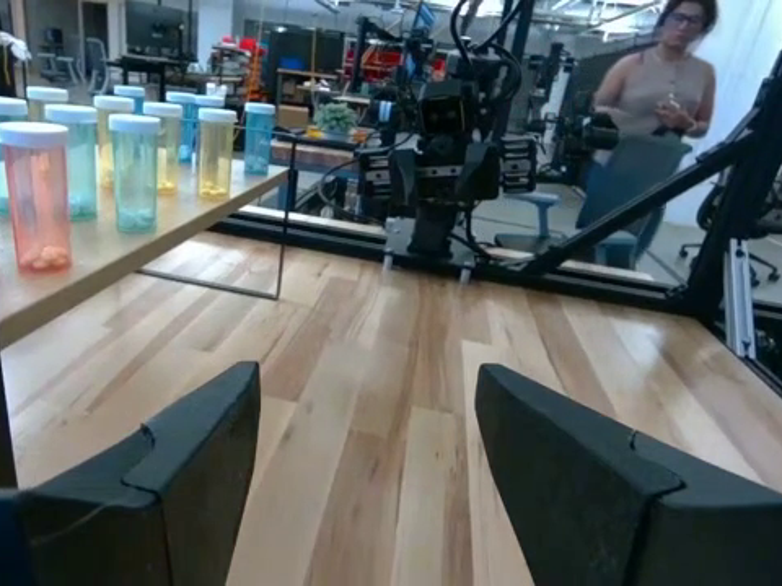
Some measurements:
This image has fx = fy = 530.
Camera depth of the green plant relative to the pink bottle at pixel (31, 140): farther.
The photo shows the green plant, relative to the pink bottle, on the right.
